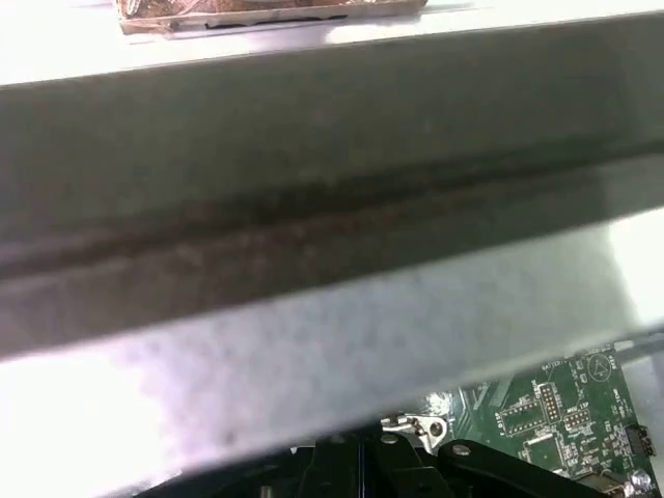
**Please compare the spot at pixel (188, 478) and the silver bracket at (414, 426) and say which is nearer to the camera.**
spot at pixel (188, 478)

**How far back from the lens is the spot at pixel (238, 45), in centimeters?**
20.9

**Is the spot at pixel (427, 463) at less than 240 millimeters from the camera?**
Yes

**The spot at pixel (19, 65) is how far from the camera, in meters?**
0.189

